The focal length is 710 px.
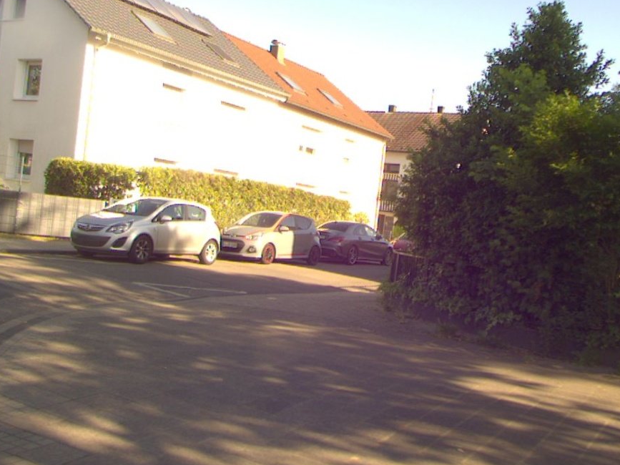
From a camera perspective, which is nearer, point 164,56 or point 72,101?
point 72,101

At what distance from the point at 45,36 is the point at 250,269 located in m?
12.8

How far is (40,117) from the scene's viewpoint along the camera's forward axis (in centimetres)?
2500

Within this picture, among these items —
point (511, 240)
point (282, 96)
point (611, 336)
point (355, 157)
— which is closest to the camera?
point (611, 336)

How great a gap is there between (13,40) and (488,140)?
2170cm

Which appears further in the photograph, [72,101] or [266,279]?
[72,101]

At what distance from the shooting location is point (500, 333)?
29.4ft

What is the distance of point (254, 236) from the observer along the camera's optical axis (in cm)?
1925

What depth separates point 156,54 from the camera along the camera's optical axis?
84.3 feet

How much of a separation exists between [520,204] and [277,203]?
17389 millimetres

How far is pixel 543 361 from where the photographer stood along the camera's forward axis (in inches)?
323

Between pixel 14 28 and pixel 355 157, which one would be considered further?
pixel 355 157

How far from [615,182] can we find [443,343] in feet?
9.19

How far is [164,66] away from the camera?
26.7 meters

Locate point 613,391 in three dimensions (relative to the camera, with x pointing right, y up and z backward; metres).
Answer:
(3.02, -1.52, -6.94)

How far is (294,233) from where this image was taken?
2051 centimetres

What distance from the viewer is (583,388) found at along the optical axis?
6.99m

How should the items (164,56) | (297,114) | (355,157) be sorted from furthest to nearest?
(355,157), (297,114), (164,56)

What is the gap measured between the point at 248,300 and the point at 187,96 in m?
17.7

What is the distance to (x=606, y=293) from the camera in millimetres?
8195

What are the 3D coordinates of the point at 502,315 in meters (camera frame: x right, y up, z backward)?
(2.48, -1.02, -9.02)

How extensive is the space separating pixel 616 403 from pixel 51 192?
19.2 m

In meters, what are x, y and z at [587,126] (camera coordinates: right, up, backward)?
(3.15, 1.15, -7.90)
